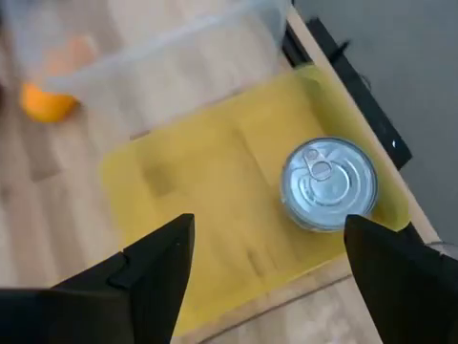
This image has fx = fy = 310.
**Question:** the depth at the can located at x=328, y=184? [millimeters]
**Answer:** The depth is 285mm.

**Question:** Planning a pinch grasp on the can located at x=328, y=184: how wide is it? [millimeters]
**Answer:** Close to 86mm.

